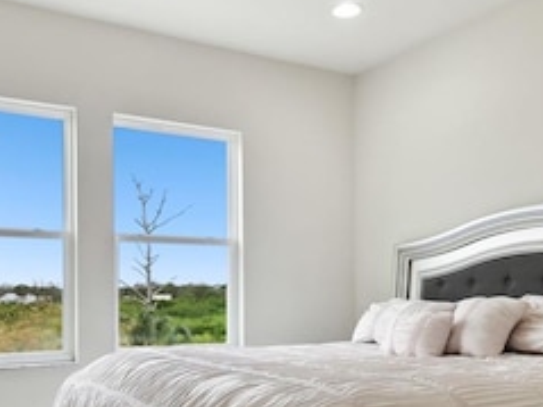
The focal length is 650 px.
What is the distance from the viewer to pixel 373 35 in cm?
420

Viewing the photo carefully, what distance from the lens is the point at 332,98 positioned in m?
4.81

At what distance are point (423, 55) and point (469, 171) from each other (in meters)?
0.86

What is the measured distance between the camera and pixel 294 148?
458 cm

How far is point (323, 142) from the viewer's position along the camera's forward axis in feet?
15.5

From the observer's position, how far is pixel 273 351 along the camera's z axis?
2913mm

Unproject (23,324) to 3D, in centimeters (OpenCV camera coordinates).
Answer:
(-138, 68, 354)

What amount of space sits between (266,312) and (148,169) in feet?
3.94

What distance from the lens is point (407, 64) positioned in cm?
446

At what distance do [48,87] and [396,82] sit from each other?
222 cm

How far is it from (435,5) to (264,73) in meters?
1.18

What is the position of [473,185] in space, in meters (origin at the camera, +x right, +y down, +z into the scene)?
(1.16, -0.08, 3.88)

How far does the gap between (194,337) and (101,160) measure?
4.07 ft

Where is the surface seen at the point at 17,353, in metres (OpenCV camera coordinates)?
(-1.41, 0.83, 3.49)

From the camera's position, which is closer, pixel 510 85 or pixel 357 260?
pixel 510 85

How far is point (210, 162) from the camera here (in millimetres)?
4332

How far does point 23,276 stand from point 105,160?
2.64ft

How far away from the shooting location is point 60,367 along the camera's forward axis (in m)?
3.51

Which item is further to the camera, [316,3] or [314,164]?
[314,164]

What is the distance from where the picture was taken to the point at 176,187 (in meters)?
4.16
